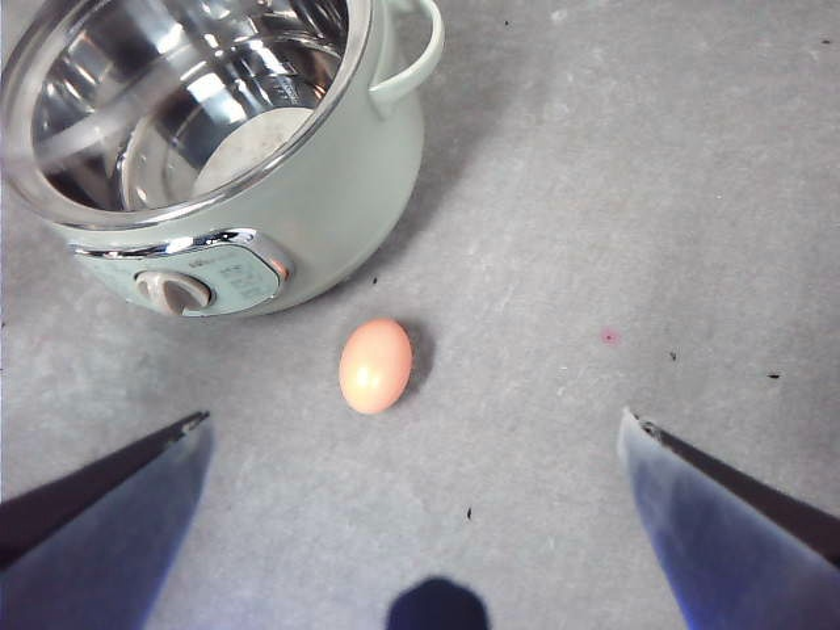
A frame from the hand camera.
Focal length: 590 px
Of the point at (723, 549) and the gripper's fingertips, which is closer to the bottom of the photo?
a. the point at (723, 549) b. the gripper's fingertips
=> a
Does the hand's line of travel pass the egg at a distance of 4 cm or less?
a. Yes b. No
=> b
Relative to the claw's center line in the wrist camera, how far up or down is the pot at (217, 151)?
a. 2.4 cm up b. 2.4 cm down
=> a
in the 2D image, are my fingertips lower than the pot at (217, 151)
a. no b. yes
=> b
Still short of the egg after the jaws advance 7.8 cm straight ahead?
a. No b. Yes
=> b
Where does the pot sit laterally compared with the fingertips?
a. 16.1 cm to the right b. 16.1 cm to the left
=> b
